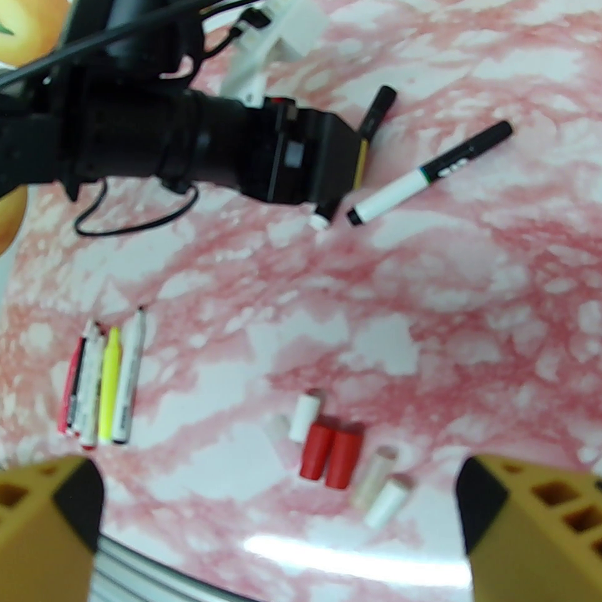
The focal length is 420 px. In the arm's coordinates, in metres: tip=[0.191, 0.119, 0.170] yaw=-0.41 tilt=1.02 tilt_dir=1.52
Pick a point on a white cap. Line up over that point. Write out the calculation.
White cap: pixel (395, 491)
Spot straight below the gripper: (427, 469)
Error right in the image ≈ -0.018 m
Error up in the image ≈ -0.011 m
Image right, in the arm's axes = (cos(yaw), sin(yaw)) = (cos(-0.41), sin(-0.41)) = (0.917, -0.399)
Image up, in the arm's axes = (-sin(yaw), cos(yaw)) = (0.399, 0.917)
Move = error right * image right + error up * image up = -0.018 * (0.917, -0.399) + (-0.011) * (0.399, 0.917) = (-0.021, -0.003) m
New position = tip + move = (0.191, 0.119) + (-0.021, -0.003) = (0.170, 0.116) m
Distance to move = sqrt((-0.021)^2 + (-0.003)^2) = 0.021 m
Lined up before moving (within 0.02 m)? 0.021 >= 0.02, so no
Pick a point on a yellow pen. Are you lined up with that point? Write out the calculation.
Yellow pen: pixel (111, 362)
Spot straight below the gripper: (427, 469)
Error right in the image ≈ -0.290 m
Error up in the image ≈ 0.104 m
Image right, in the arm's axes = (cos(yaw), sin(yaw)) = (cos(-0.41), sin(-0.41)) = (0.917, -0.399)
Image up, in the arm's axes = (-sin(yaw), cos(yaw)) = (0.399, 0.917)
Move = error right * image right + error up * image up = -0.290 * (0.917, -0.399) + 0.104 * (0.399, 0.917) = (-0.224, 0.211) m
New position = tip + move = (0.191, 0.119) + (-0.224, 0.211) = (-0.033, 0.330) m
Distance to move = sqrt((-0.224)^2 + 0.211^2) = 0.308 m
Lined up (within 0.02 m)? 0.308 >= 0.02, so no
